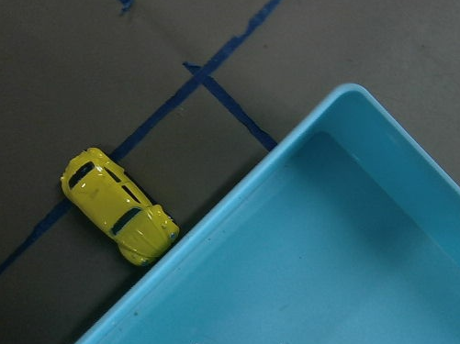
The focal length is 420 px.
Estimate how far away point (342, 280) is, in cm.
35.2
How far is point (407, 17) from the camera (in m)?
0.359
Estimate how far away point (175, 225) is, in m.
0.332
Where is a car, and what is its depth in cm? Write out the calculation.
Pixel: (95, 183)
Endpoints: (97, 225), (138, 186)
Span in pixels = √((138 - 97)² + (225 - 186)²) = 57 px
True span ≈ 4.2 cm
Distance from the camera = focal length × true span / span in pixels = 420 × 4.2 / 57 = 30.9 cm
